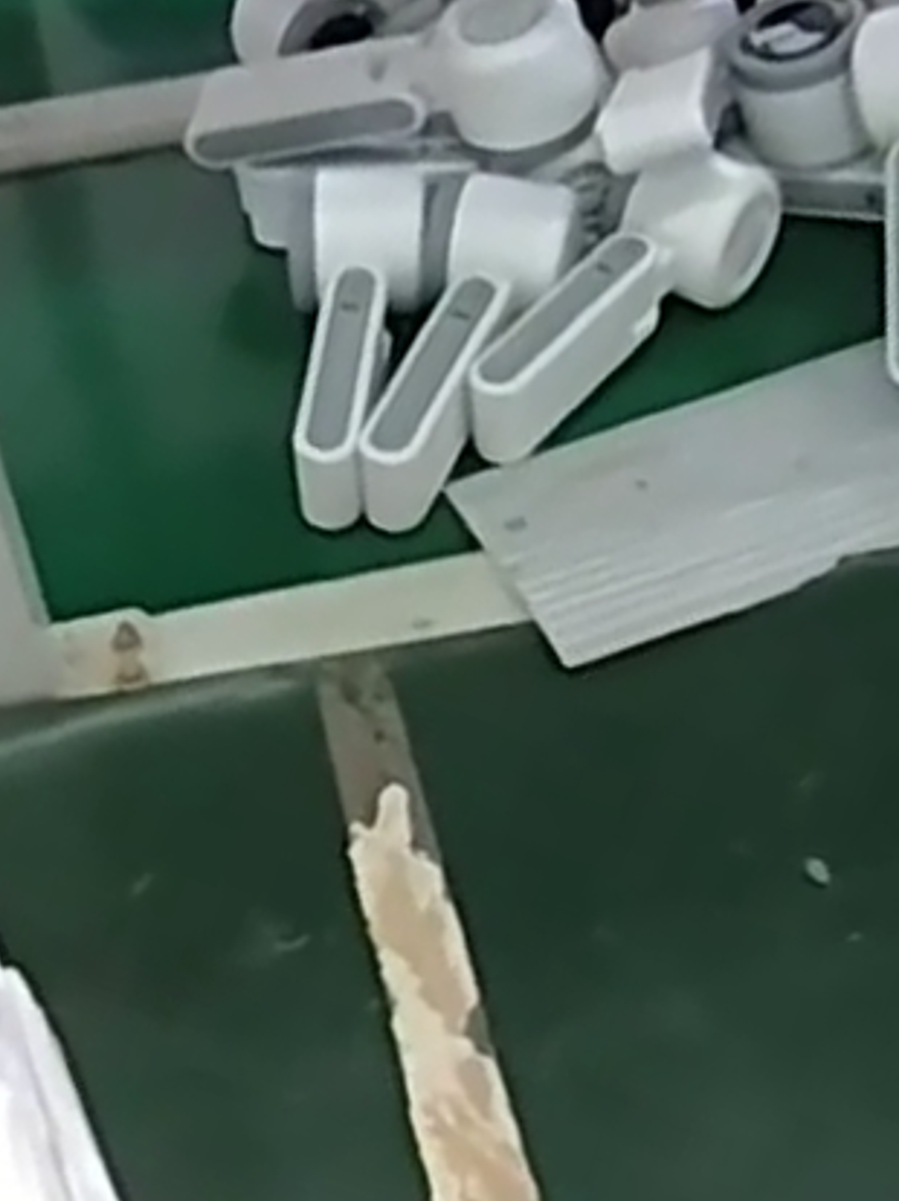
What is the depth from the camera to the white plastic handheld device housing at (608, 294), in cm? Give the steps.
Edges: (469, 409), (775, 181)
Actual size across the view ≈ 14.6 cm
Apparent size = √((775 - 469)² + (409 - 181)²) = 382 px
Focal length ≈ 1900 px
Depth = focal length × actual size / apparent size = 1900 × 14.6 / 382 = 72.6 cm
